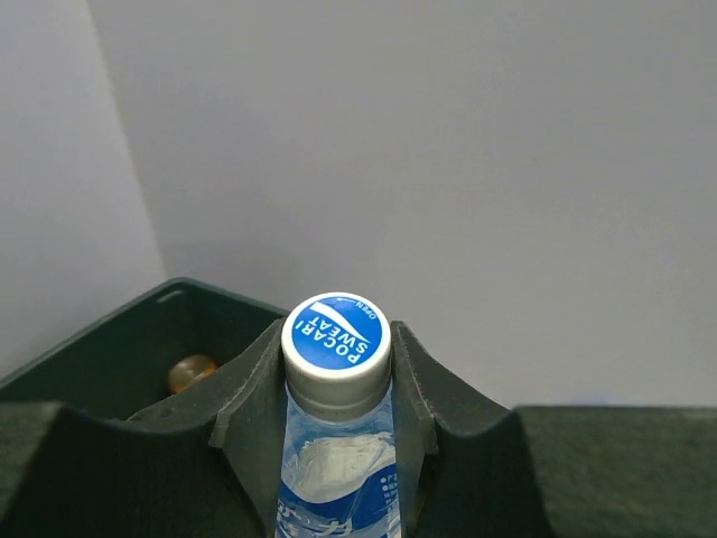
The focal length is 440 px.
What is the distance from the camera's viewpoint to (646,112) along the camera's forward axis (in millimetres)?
487

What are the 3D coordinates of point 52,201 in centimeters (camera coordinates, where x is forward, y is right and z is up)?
(49.8, -35.6, 8.4)

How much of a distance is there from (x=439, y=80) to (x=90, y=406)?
0.561 m

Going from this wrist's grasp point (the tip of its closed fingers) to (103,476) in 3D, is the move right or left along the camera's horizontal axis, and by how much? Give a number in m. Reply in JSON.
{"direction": "left", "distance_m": 0.018}

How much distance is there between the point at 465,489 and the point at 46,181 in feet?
1.916

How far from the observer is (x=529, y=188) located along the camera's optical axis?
0.569 m

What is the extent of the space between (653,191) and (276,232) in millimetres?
511

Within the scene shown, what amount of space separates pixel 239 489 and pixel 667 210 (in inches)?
25.17

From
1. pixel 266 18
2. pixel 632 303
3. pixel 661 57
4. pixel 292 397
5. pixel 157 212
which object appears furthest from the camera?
pixel 157 212

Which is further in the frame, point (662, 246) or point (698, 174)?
point (662, 246)

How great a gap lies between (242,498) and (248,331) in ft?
1.679

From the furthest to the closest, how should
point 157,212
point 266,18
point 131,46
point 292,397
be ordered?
point 157,212 → point 131,46 → point 266,18 → point 292,397

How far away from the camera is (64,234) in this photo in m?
0.517

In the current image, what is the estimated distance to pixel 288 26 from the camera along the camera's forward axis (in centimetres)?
51.3

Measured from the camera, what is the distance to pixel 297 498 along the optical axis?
0.474ft

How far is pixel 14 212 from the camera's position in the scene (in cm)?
45.0

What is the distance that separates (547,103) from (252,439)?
1.748 ft

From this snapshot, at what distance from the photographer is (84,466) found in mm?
39

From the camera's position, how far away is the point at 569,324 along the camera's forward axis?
2.190 feet

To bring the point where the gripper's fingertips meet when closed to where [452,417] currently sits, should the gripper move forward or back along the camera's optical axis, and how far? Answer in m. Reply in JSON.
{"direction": "back", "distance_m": 0.079}

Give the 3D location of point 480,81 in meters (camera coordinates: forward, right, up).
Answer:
(0.509, 0.138, 0.225)

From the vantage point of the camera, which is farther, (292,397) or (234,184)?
(234,184)

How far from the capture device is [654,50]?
0.455 metres

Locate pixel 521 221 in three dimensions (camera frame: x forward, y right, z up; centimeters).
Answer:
(59.6, 21.7, 7.2)

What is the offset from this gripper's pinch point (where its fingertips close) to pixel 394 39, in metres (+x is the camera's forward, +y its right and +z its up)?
(0.353, 0.044, 0.289)

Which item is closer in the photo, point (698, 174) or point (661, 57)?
point (661, 57)

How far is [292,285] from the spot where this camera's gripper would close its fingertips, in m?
0.576
